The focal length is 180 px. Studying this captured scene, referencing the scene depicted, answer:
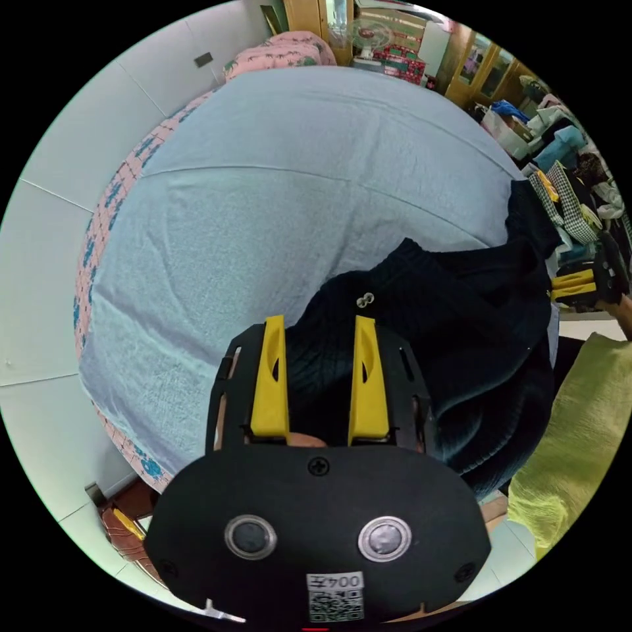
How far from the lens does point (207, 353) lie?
219 millimetres

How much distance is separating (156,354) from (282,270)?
0.244 m

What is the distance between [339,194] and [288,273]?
0.128 m

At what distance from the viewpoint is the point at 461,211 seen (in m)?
0.200

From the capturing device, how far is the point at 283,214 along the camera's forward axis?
0.215 meters

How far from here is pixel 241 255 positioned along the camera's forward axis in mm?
218

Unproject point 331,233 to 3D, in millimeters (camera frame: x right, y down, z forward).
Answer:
(16, -107, 210)

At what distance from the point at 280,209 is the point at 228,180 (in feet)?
0.399

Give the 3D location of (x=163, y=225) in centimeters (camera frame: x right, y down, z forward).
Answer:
(-27.1, -16.8, 22.9)

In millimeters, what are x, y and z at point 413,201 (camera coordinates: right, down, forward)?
(132, -167, 205)

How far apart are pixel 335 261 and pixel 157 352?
0.990 ft

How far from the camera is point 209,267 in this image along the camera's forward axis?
22.1 centimetres

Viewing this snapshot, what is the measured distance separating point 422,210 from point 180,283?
35.8 centimetres

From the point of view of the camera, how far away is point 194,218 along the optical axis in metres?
0.225

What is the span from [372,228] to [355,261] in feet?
0.164

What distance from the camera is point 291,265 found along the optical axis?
0.213 metres

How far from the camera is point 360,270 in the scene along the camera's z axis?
205 mm

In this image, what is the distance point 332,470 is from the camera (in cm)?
4.5
